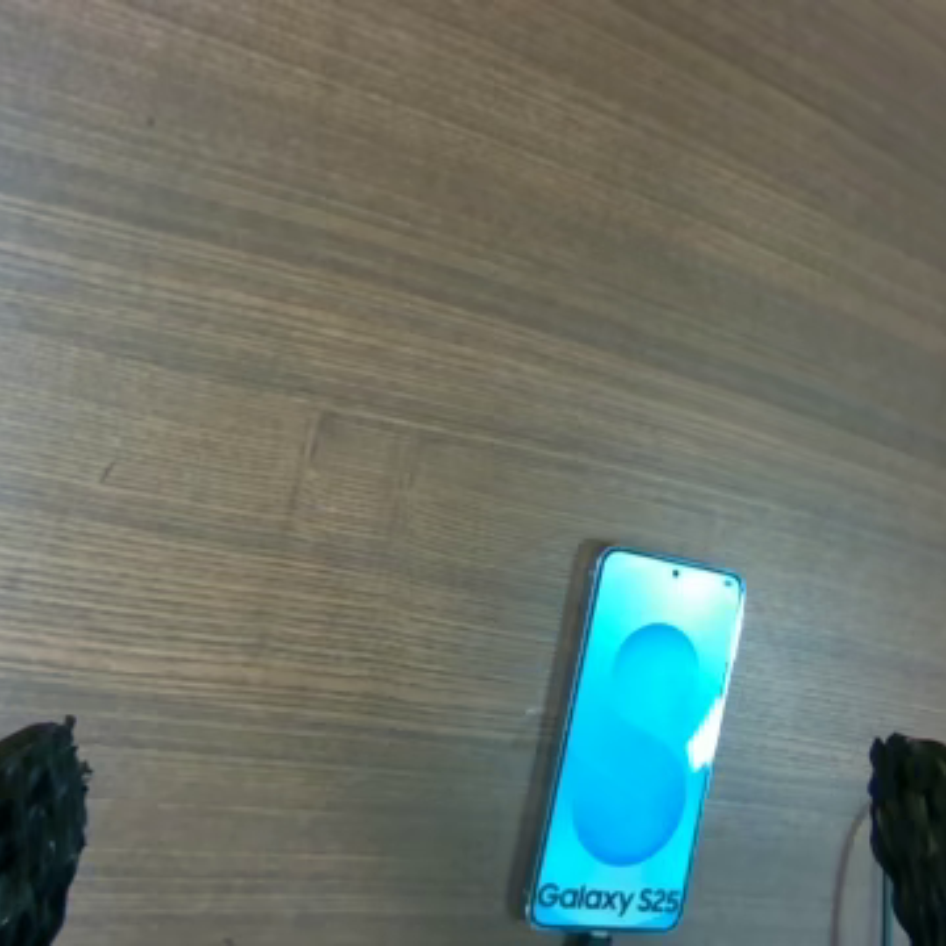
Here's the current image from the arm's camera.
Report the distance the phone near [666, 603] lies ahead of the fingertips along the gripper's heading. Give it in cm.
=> About 21.2 cm
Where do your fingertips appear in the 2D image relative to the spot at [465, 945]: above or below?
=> Above
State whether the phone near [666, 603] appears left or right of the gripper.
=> Right
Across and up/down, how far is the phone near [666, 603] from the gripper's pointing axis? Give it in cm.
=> Right 6.8 cm and down 12.3 cm
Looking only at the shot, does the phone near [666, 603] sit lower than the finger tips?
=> No
